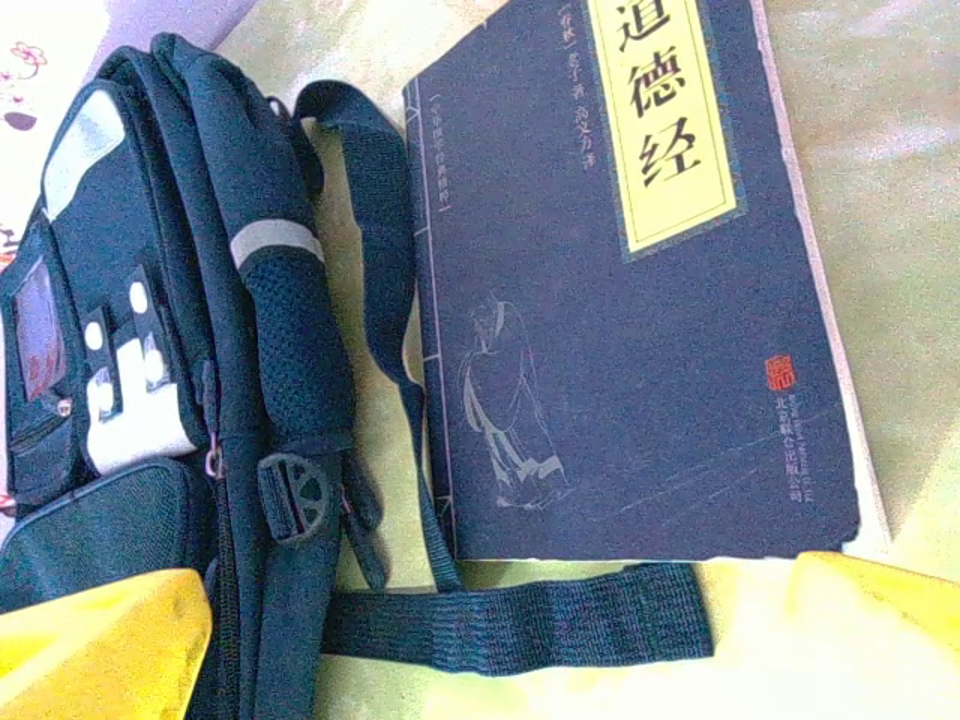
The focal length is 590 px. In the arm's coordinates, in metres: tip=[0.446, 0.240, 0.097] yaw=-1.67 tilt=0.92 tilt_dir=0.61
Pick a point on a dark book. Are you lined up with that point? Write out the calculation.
Dark book: pixel (632, 345)
Where the gripper would land, going straight down: (660, 552)
Gap right in the picture ~ -0.004 m
Gap up in the picture ~ 0.052 m
Picture right, in the arm's axes = (cos(yaw), sin(yaw)) = (cos(-1.67), sin(-1.67)) = (-0.099, -0.995)
Picture up, in the arm's axes = (-sin(yaw), cos(yaw)) = (0.995, -0.099)
Move = gap right * picture right + gap up * picture up = -0.004 * (-0.099, -0.995) + 0.052 * (0.995, -0.099) = (0.052, -0.001) m
Target = tip + move = (0.446, 0.240) + (0.052, -0.001) = (0.498, 0.239) m
Distance to move = sqrt(0.052**2 + (-0.001)**2) = 0.052 m
Lined up (within 0.02 m)? 0.052 >= 0.02, so no
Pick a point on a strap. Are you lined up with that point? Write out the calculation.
Strap: pixel (510, 615)
Where the gripper would land, going straight down: (660, 552)
Gap right in the picture ~ -0.047 m
Gap up in the picture ~ -0.020 m
Picture right, in the arm's axes = (cos(yaw), sin(yaw)) = (cos(-1.67), sin(-1.67)) = (-0.099, -0.995)
Picture up, in the arm's axes = (-sin(yaw), cos(yaw)) = (0.995, -0.099)
Move = gap right * picture right + gap up * picture up = -0.047 * (-0.099, -0.995) + (-0.020) * (0.995, -0.099) = (-0.015, 0.049) m
Target = tip + move = (0.446, 0.240) + (-0.015, 0.049) = (0.431, 0.289) m
Distance to move = sqrt((-0.015)**2 + 0.049**2) = 0.051 m
Lined up (within 0.02 m)? 0.051 >= 0.02, so no
